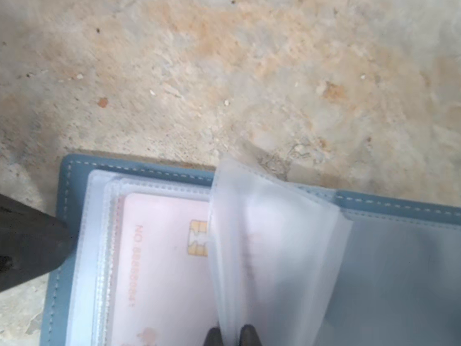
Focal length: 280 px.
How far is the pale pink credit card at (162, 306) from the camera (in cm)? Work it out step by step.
Actual size: about 3.7 cm
Edges: (112, 301), (216, 312)
Size in the image = sqrt((216 - 112)^2 + (312 - 301)^2) = 105 px
Distance from the camera = focal length * actual size / size in the image = 280 * 3.7 / 105 = 9.9 cm
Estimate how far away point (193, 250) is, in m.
0.097
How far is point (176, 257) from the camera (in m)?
0.097
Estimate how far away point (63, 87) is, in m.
0.104
